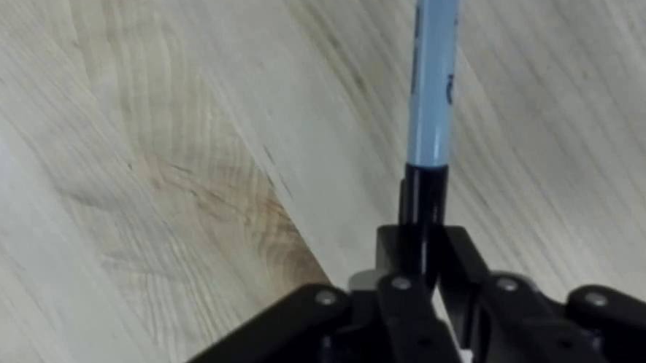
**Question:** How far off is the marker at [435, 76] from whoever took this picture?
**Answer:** 15.2 centimetres.

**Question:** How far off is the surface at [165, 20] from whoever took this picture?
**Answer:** 20.5 centimetres.

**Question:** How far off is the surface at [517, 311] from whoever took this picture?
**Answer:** 11.4 centimetres.

